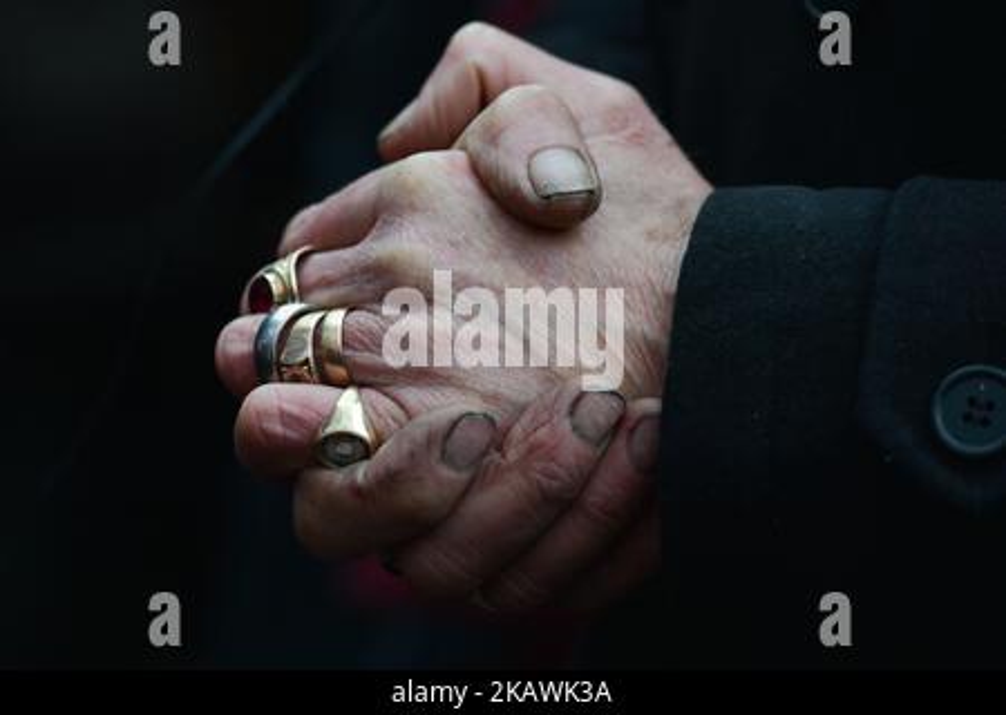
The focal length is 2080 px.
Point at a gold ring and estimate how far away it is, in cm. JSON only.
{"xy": [345, 434], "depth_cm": 48.9}
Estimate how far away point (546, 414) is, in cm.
47.7
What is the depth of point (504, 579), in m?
0.496
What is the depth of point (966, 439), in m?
0.442
